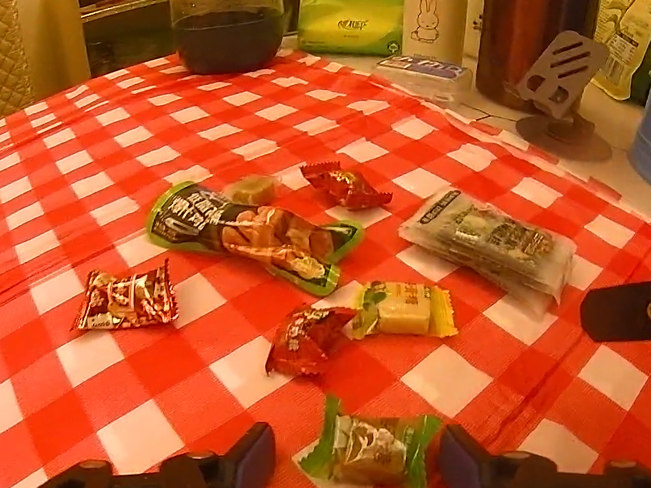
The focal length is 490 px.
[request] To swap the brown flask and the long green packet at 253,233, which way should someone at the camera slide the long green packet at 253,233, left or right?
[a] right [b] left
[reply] a
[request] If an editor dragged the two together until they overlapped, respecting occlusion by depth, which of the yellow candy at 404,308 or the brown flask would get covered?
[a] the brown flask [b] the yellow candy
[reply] a
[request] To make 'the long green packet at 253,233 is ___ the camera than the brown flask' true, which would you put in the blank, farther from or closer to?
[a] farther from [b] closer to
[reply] b
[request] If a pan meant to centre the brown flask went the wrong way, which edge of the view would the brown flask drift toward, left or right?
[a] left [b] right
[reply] b
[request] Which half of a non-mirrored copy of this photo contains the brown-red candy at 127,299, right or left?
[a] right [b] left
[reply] b
